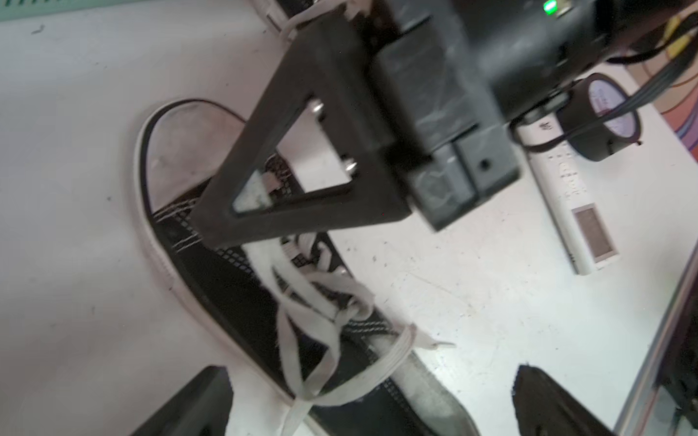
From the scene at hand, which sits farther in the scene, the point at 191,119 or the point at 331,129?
the point at 191,119

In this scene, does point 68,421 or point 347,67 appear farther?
point 68,421

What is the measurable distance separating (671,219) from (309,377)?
458 millimetres

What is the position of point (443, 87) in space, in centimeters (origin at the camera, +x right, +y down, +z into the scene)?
(2.3, -3.0, 7.7)

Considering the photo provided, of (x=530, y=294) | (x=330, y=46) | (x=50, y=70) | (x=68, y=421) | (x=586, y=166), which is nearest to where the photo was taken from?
(x=330, y=46)

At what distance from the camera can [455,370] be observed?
232 mm

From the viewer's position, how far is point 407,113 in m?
0.079

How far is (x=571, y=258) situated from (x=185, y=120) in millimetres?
334

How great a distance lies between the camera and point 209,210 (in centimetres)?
12.5

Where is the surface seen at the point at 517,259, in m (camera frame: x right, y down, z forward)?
(0.148, 0.033, 0.278)

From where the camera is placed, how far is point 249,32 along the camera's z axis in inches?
10.33

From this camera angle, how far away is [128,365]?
18.0 centimetres

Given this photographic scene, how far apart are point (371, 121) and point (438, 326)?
17.9 cm

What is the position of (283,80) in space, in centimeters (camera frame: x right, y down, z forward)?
(-2.1, -4.2, 10.6)

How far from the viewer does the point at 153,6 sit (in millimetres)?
243

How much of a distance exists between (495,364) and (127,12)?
1.173 feet

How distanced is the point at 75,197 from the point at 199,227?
119 millimetres

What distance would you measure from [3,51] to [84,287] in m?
0.145

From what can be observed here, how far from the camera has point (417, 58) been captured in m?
0.076

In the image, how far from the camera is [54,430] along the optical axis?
16.6 cm

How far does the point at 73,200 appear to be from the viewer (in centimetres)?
19.3

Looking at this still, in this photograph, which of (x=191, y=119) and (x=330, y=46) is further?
(x=191, y=119)

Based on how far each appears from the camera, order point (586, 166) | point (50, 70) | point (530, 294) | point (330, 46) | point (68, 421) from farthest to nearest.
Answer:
point (586, 166)
point (530, 294)
point (50, 70)
point (68, 421)
point (330, 46)
